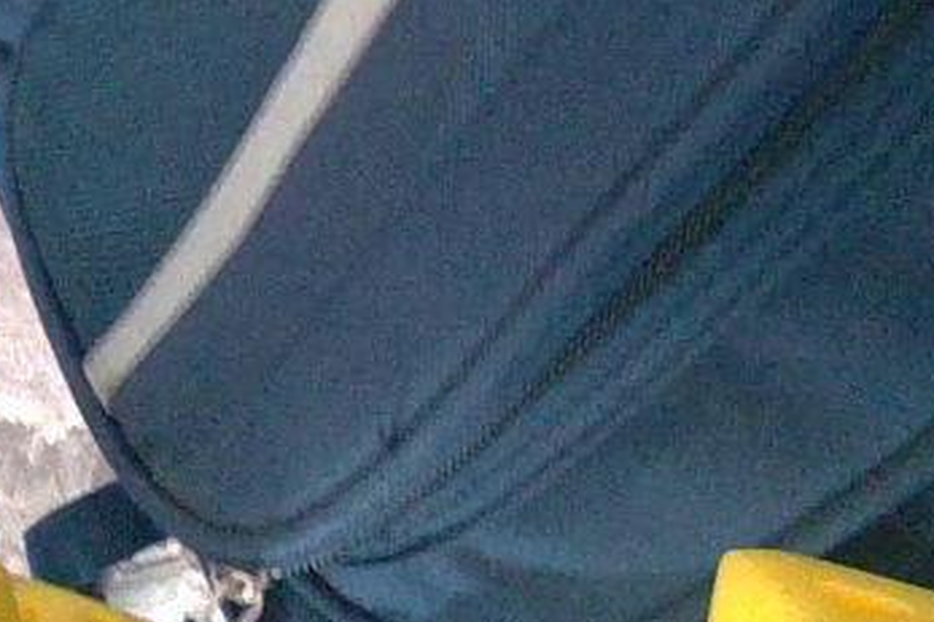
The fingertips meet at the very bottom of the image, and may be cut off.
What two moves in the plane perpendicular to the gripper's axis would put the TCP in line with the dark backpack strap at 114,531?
Left 5 centimetres, down 8 centimetres.
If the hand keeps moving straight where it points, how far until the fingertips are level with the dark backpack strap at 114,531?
10 centimetres.
